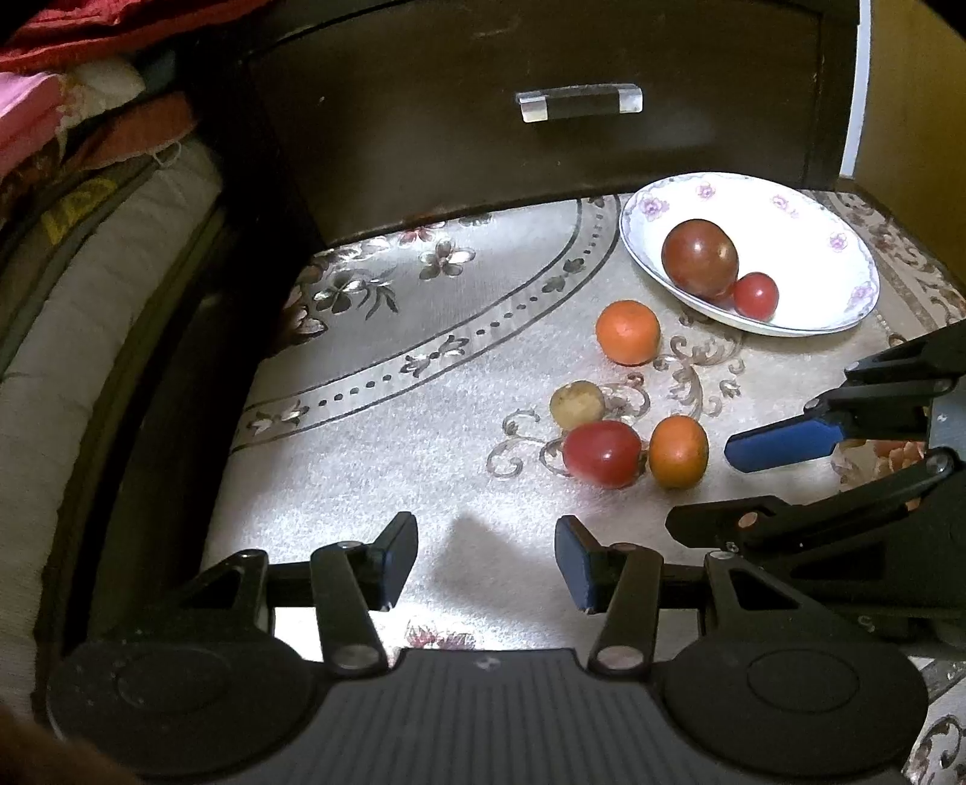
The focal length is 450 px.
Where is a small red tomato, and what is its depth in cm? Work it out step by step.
Location: (602, 453)
Opposite edges: (562, 454), (640, 454)
Span in the image = 640 - 562 = 78 px
True span ~ 3.3 cm
Distance = focal length * true span / span in the image = 450 * 3.3 / 78 = 19.0 cm
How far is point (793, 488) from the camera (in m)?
0.172
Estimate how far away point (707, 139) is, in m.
0.280
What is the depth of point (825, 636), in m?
0.051
